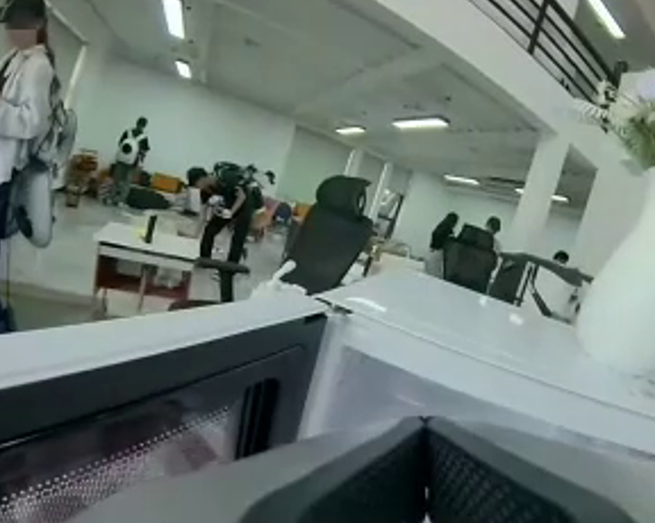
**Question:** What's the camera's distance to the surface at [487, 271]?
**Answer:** 257.6 cm.

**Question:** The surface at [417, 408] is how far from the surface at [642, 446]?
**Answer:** 17.9 cm.

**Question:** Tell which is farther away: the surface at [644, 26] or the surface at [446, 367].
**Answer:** The surface at [644, 26].

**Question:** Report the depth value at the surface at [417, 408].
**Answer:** 25.7 cm.

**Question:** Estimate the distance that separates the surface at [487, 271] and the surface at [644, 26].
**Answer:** 347.9 cm.

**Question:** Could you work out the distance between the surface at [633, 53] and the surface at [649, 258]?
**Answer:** 444.0 cm.

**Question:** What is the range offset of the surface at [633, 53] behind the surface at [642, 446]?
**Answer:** 232.0 cm.

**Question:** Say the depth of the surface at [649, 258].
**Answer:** 22.1 cm.

